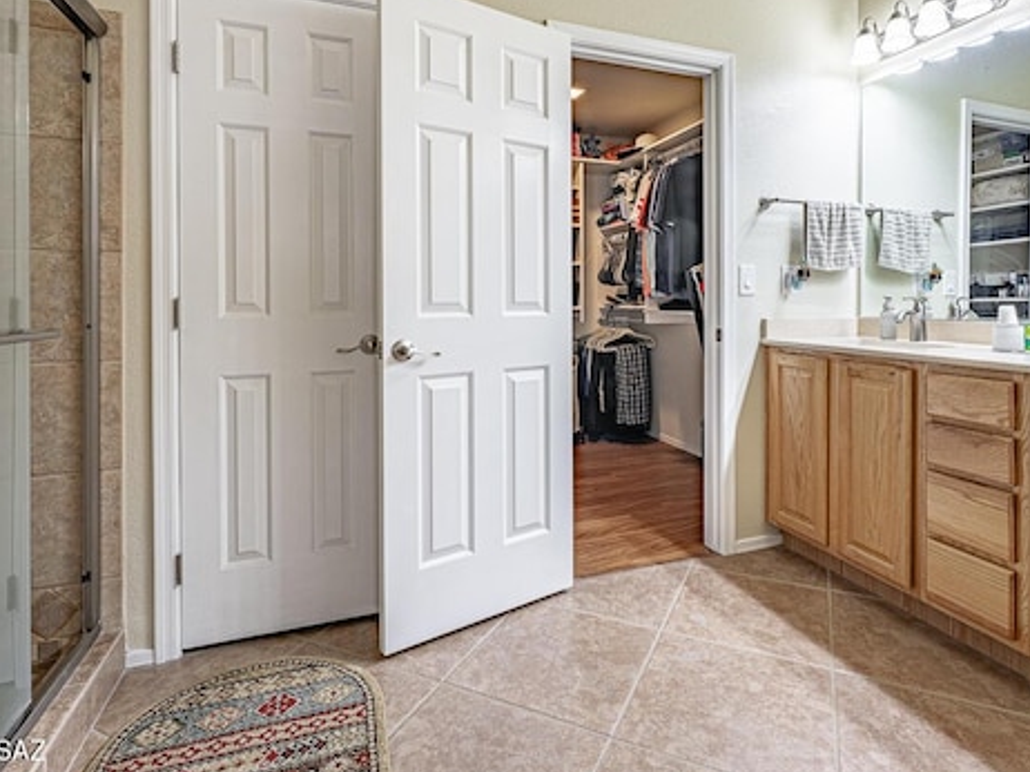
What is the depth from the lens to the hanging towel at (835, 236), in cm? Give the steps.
Opposite edges: (834, 202), (834, 272)
Physical size parallel to the image plane ≈ 30.1 cm
Apparent size = 272 - 202 = 70 px
Focal length ≈ 610 px
Depth = focal length × physical size / apparent size = 610 × 30.1 / 70 = 262.3 cm
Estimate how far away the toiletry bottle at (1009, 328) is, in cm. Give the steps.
Opposite edges: (1008, 304), (1008, 352)
Physical size parallel to the image plane ≈ 16.0 cm
Apparent size = 352 - 304 = 48 px
Depth = focal length × physical size / apparent size = 610 × 16.0 / 48 = 203.3 cm
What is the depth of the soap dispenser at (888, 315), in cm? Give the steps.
Opposite edges: (891, 296), (886, 340)
Physical size parallel to the image plane ≈ 18.5 cm
Apparent size = √((891 - 886)² + (340 - 296)²) = 44 px
Depth = focal length × physical size / apparent size = 610 × 18.5 / 44 = 256.5 cm
